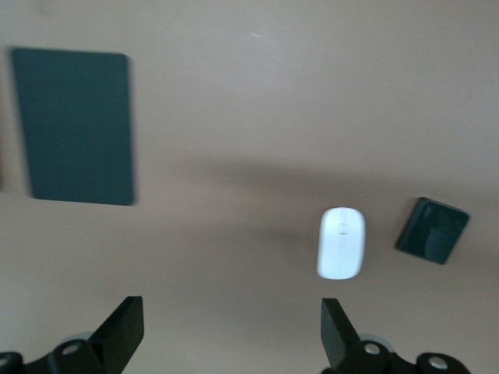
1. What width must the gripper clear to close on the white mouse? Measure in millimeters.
63 millimetres.
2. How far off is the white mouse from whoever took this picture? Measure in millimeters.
428 millimetres.
